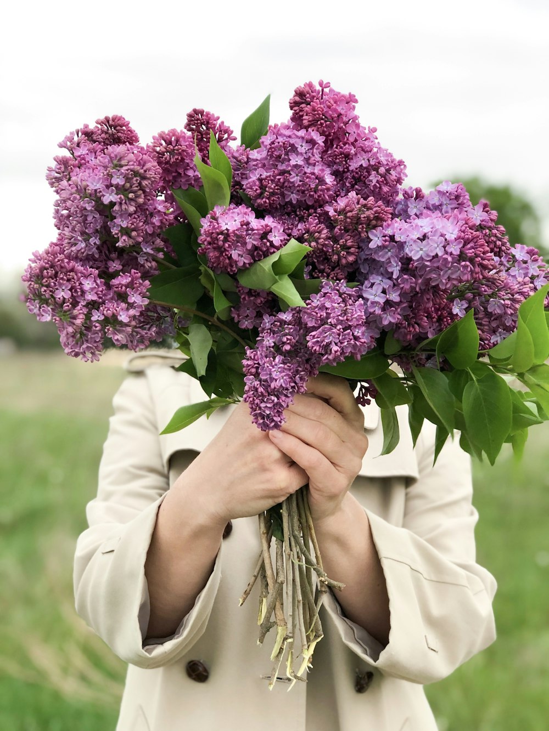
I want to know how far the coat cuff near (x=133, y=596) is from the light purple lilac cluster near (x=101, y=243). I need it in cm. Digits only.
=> 41.1
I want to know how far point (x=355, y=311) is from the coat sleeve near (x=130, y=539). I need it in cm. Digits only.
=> 41.5
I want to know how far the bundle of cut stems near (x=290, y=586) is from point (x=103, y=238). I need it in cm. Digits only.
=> 39.2
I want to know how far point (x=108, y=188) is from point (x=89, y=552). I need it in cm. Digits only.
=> 50.1
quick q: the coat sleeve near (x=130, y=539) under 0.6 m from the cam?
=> no
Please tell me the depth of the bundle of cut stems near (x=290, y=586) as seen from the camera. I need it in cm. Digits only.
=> 114.7
